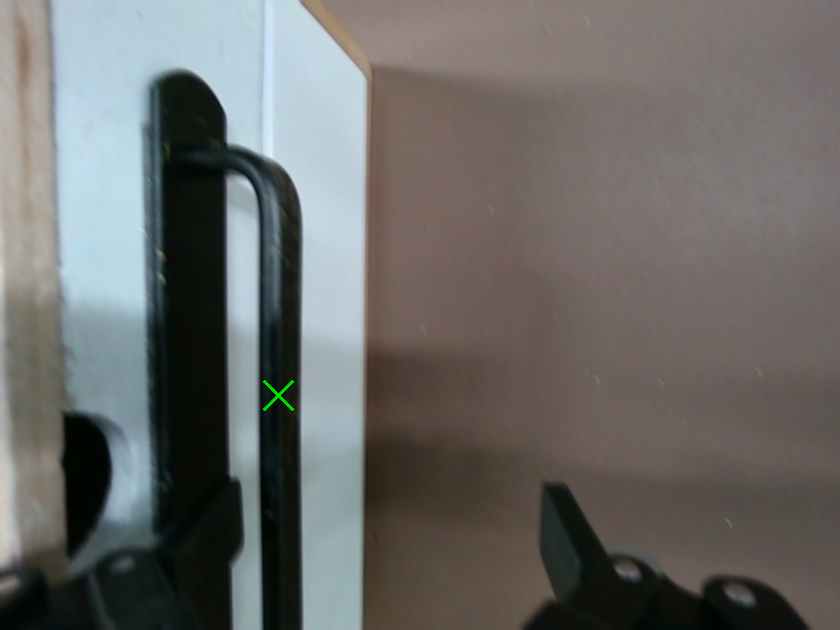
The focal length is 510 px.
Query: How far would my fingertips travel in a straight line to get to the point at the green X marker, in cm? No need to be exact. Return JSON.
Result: {"result_cm": 6}
